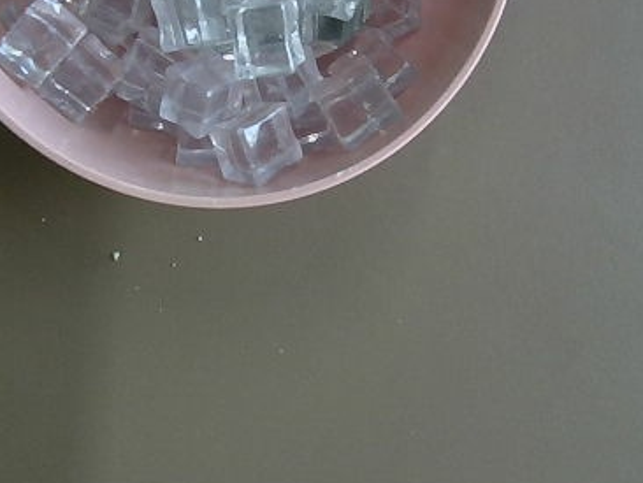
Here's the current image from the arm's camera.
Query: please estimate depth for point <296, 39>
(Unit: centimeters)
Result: 27.1
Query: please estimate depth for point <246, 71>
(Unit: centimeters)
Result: 27.2
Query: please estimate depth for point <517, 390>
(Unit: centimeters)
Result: 37.6
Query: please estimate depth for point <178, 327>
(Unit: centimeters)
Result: 35.7
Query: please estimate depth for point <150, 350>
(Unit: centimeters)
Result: 35.7
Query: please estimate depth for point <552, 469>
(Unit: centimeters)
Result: 38.1
